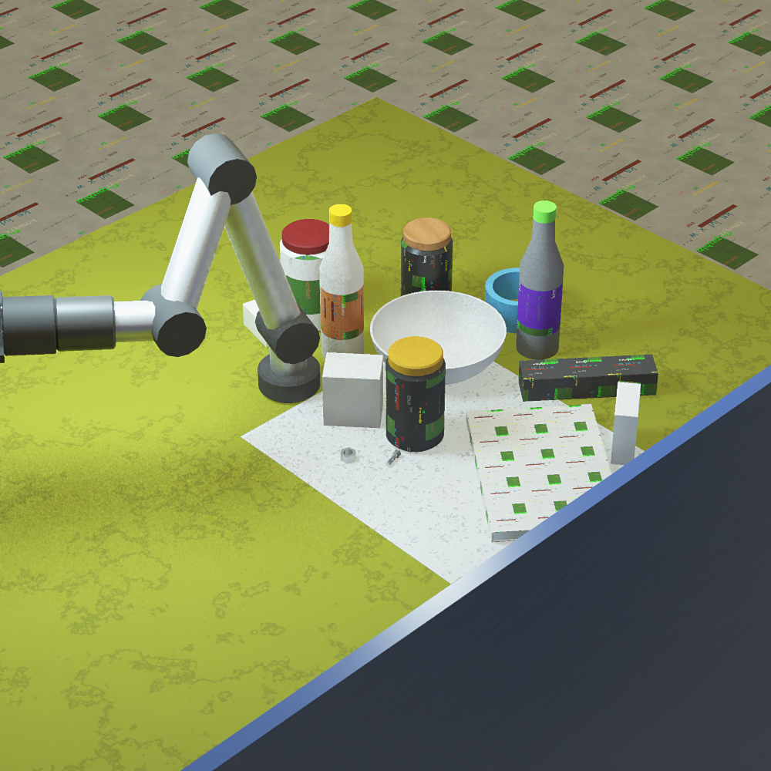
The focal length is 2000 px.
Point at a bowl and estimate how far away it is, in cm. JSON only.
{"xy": [446, 324], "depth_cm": 280.8}
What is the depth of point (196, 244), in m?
2.448
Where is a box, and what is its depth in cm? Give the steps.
Position in the image: (585, 377)
Edge pixels: (518, 381), (657, 374)
Size in pixels = sqrt((657 - 518)^2 + (381 - 374)^2) = 139 px
True size ≈ 18.8 cm
Depth = focal length * true size / size in pixels = 2000 * 18.8 / 139 = 270.5 cm
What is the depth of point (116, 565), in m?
2.436
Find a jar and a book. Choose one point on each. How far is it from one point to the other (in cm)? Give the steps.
Jar: pixel (415, 394), depth ≈ 254.6 cm
Book: pixel (533, 462), depth ≈ 256.7 cm
Difference across the image ≈ 17.7 cm
Depth difference = 256.7 - 254.6 = 2.1 cm
Straight-line distance = sqrt(difference across the image^2 + depth difference^2) = sqrt(17.7^2 + 2.1^2) = 17.8 cm
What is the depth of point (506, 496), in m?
2.514
